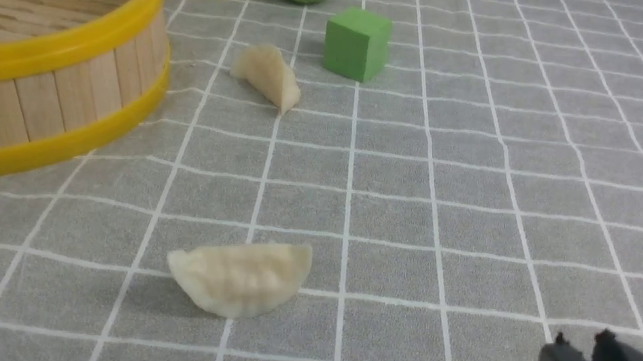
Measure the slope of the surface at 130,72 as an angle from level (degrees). 89 deg
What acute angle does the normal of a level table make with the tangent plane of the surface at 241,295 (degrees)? 28 deg
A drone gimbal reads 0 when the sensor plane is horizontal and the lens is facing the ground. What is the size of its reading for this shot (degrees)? 53 deg
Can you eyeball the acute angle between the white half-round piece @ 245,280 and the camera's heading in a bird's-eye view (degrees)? 71 deg
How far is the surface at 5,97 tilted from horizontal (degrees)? 89 deg
